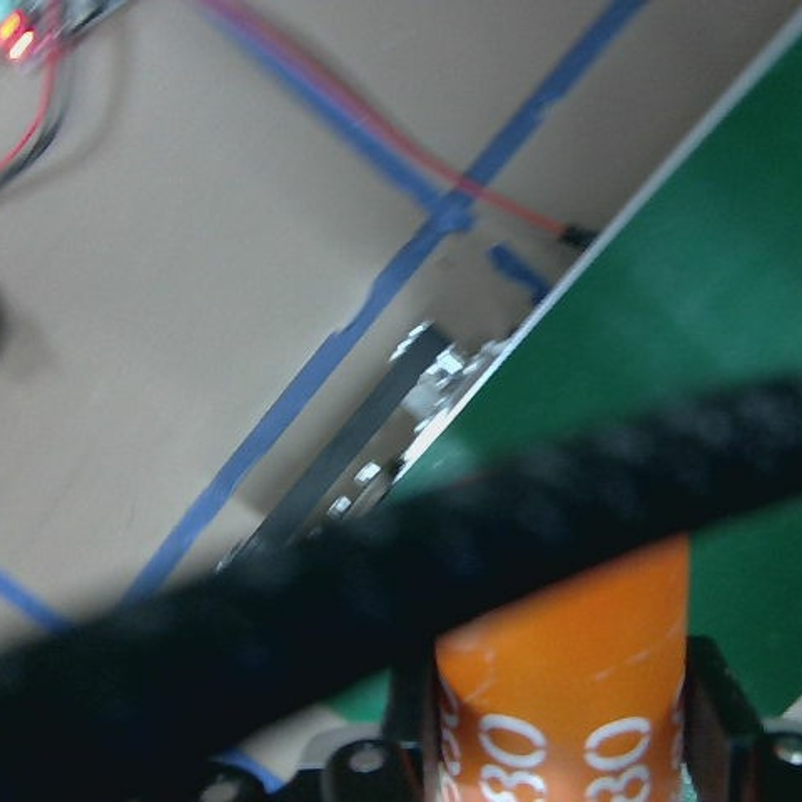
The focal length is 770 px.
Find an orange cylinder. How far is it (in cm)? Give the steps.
Position in the image: (562, 685)
Edges: (438, 670), (682, 670)
Span in pixels = 682 − 438 = 244 px
Physical span ≈ 4.1 cm
Depth = focal length × physical span ÷ span in pixels = 770 × 4.1 ÷ 244 = 12.9 cm
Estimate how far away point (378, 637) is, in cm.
11.9
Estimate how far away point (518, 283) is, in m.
0.307
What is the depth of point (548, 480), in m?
0.135
